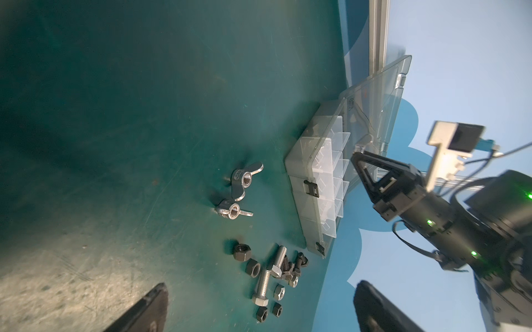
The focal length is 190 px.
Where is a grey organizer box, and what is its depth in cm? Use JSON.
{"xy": [337, 137], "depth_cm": 34.9}
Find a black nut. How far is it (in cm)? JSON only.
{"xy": [241, 250], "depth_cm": 23.0}
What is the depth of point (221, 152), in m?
0.19
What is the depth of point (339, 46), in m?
0.43
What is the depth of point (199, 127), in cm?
16.7
